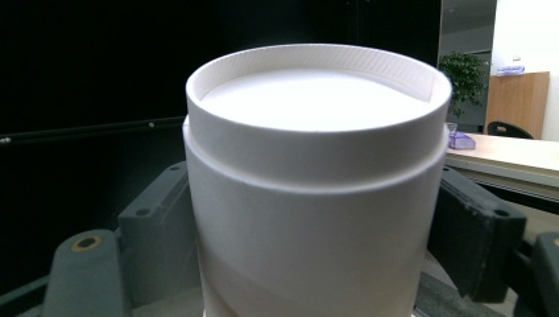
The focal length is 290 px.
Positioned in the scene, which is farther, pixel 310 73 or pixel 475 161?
pixel 475 161

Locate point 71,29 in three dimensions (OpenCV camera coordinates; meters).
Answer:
(-0.719, -0.444, 0.986)

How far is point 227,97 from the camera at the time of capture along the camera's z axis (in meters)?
0.081

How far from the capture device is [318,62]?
10.0 centimetres

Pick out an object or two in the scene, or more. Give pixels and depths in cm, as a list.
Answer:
- cup (317, 192): 5.4 cm

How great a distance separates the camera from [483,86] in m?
3.850

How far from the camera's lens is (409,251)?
0.068 m

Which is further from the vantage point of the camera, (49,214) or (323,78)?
(49,214)

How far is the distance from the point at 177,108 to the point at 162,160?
0.223 metres

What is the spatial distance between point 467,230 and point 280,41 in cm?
136.1

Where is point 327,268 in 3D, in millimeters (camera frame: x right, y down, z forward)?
(10, 24, 61)

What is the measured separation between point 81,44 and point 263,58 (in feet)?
3.946

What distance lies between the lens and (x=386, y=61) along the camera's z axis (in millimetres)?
88

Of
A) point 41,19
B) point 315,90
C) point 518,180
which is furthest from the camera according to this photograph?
point 518,180

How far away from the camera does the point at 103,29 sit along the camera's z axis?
1024mm

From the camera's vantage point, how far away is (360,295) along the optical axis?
0.065 m

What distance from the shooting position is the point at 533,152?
135.2 centimetres

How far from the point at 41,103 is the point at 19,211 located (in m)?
0.396
